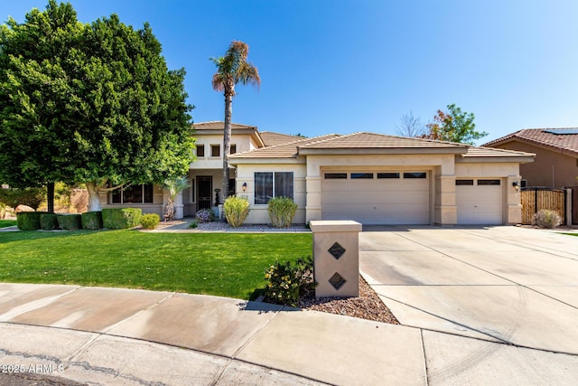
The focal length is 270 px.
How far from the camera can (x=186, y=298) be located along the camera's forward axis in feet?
13.8

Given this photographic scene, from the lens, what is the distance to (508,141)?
61.6 ft

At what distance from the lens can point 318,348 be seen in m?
2.88

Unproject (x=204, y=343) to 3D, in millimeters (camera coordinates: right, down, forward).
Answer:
(-918, 1639, 2959)

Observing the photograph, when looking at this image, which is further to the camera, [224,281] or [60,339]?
[224,281]

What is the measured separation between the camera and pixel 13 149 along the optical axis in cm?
1138

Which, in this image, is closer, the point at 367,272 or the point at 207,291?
the point at 207,291

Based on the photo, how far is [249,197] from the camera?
43.9 ft

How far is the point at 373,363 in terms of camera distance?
2.63m

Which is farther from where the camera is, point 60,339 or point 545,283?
point 545,283

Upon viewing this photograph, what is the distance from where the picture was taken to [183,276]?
5355 mm

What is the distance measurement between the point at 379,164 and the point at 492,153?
5.85 m

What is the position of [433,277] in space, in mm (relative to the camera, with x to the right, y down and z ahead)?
(2810, 1628, 5277)

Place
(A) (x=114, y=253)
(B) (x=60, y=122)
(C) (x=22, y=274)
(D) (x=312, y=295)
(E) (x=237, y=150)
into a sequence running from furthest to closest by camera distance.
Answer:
(E) (x=237, y=150) → (B) (x=60, y=122) → (A) (x=114, y=253) → (C) (x=22, y=274) → (D) (x=312, y=295)

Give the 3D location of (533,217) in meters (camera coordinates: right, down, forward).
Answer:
(11.82, 1.18, 13.17)

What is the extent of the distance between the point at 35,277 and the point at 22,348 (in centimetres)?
315

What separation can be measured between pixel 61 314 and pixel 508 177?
16.9 m

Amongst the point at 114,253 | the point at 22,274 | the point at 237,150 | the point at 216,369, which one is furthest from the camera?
the point at 237,150

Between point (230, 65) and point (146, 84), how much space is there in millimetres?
4190

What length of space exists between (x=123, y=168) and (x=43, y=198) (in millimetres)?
12875

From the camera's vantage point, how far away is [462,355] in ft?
9.05

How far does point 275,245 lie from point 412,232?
5.86 metres

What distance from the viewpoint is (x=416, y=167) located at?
13219 millimetres
